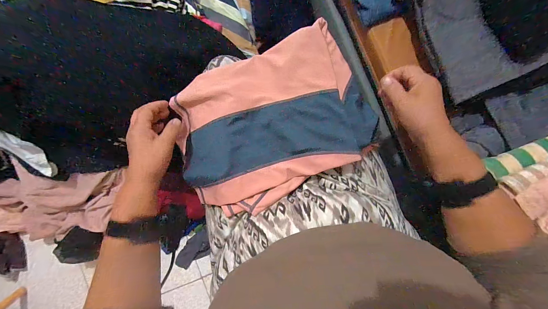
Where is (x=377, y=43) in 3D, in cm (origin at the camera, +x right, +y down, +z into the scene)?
(21.2, -22.7, 47.2)

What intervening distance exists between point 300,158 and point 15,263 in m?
1.147

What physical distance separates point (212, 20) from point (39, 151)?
0.533 m

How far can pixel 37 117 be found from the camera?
54.6 cm

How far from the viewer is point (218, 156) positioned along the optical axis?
0.379 meters

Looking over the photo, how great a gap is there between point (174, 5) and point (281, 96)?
0.353 meters

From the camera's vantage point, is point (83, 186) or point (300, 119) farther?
point (83, 186)

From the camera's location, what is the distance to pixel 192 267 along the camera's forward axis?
83.7 cm

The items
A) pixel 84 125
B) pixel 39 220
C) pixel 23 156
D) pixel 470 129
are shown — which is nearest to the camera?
pixel 470 129

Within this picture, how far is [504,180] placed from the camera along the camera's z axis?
1.165 feet

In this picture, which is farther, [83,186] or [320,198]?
[83,186]

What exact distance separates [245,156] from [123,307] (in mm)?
259

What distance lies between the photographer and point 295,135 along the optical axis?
1.264 feet

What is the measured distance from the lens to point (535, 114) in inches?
14.61

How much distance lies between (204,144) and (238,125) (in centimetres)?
6.8

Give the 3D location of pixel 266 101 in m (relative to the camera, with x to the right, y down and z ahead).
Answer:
(-0.013, -0.088, 0.387)

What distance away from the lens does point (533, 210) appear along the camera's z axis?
316 millimetres

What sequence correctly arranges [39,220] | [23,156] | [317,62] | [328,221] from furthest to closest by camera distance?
[39,220] → [23,156] → [317,62] → [328,221]

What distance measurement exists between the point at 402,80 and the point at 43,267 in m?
1.251

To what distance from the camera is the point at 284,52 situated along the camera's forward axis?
1.265 ft

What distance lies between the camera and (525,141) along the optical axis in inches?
14.58

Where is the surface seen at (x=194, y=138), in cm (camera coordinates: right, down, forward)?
(-13.8, -2.8, 40.0)
